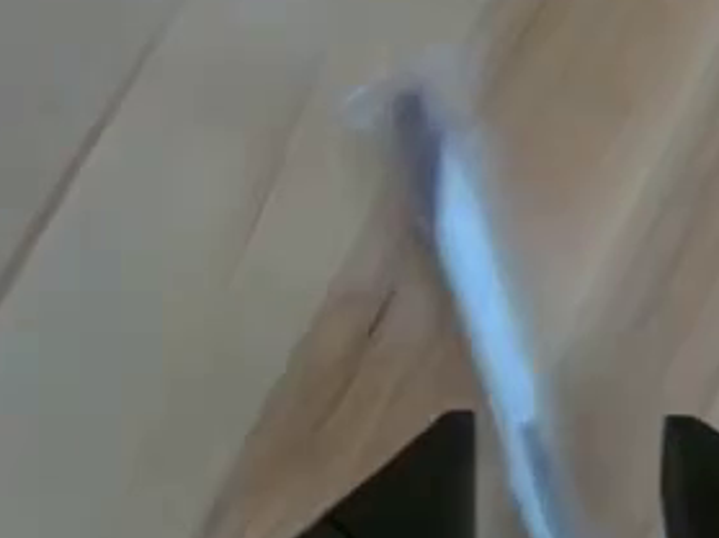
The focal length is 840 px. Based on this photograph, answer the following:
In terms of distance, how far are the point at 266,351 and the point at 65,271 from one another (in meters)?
0.033

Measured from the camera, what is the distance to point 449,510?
0.254 ft

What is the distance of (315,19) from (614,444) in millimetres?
93

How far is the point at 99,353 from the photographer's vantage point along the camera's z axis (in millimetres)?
140

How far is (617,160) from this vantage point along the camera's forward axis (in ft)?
0.498

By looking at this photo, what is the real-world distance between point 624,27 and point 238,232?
80 millimetres

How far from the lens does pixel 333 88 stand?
14.5 centimetres

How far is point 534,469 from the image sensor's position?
5.88 inches

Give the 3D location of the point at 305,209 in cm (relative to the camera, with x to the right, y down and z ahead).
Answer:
(-0.8, -1.0, 14.4)

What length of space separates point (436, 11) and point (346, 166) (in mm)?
32

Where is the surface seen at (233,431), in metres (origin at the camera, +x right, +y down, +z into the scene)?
(-0.020, 0.027, 0.143)

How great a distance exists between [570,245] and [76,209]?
8.3 centimetres

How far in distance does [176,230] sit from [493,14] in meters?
0.066

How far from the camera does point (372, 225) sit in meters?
0.146

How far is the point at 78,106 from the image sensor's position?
0.459ft

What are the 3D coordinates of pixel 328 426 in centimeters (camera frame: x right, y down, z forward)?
(-0.5, 2.7, 14.5)

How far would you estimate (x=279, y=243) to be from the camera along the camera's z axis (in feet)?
0.472

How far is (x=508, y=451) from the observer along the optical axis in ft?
0.487
